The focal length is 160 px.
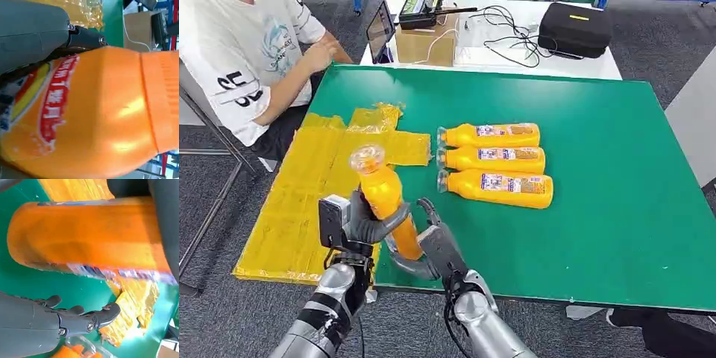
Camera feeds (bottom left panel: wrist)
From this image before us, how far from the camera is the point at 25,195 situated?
21.9 cm

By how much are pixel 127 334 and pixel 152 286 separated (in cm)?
18.7

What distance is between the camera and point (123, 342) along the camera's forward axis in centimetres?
49.6

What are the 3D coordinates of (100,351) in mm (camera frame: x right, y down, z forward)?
(26, 209, 405)

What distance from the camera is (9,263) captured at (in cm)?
21.7

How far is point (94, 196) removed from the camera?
311 mm

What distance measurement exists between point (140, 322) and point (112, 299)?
8.00 inches

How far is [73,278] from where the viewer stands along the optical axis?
0.312m

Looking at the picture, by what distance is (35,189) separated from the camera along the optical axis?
0.750ft

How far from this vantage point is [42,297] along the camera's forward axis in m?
0.266

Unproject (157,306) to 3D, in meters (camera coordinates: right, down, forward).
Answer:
(0.271, 0.152, 0.648)

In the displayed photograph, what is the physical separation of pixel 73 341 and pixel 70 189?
28.8 cm

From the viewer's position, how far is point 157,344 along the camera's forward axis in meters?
0.718

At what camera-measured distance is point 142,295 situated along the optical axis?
1.716 feet

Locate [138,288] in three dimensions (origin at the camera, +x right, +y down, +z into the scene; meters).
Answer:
(0.152, 0.063, 0.502)
